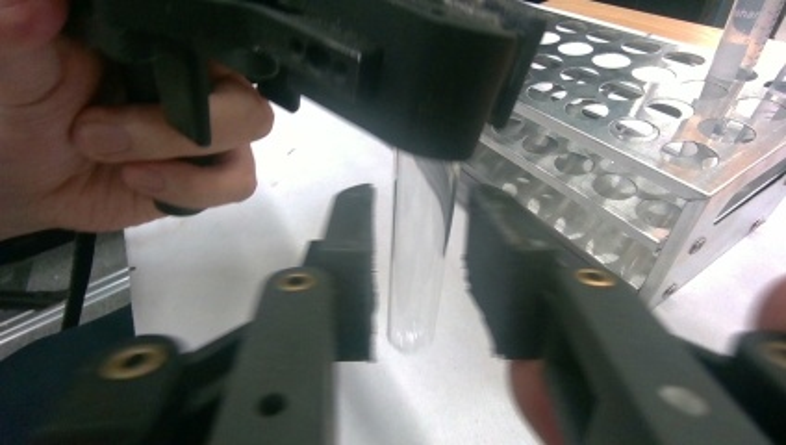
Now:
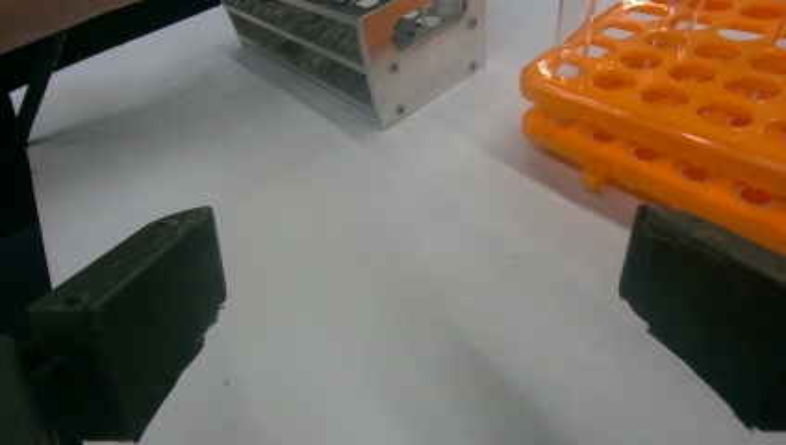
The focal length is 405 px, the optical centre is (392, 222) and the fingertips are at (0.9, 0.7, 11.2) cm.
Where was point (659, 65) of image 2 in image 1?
out of view
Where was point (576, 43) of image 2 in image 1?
out of view
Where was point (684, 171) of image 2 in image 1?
out of view
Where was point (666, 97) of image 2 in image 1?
out of view
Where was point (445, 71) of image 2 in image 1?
[733, 235]
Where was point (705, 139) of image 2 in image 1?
out of view
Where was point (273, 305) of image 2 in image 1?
out of view
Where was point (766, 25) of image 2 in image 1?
out of view
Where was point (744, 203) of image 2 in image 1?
out of view
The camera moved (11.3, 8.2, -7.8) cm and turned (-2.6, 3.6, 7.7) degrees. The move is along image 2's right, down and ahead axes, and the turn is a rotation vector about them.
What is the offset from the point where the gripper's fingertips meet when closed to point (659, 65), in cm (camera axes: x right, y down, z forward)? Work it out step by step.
Match in image 1: out of view, so can't triangulate
Estimated depth: about 18.7 cm
Right of the camera: about 12.5 cm
Down from the camera: about -7.3 cm
Offset = (right, down, depth) - fingertips = (12.5, -7.3, 18.7) - (0.9, 0.7, 11.2) = (11.6, -8.0, 7.5) cm
Between the fingers? no
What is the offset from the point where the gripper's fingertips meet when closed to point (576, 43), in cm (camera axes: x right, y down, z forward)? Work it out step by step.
Match in image 1: out of view, so can't triangulate
Estimated depth: about 19.5 cm
Right of the camera: about 9.0 cm
Down from the camera: about -8.7 cm
Offset = (right, down, depth) - fingertips = (9.0, -8.7, 19.5) - (0.9, 0.7, 11.2) = (8.1, -9.4, 8.3) cm
Between the fingers? no
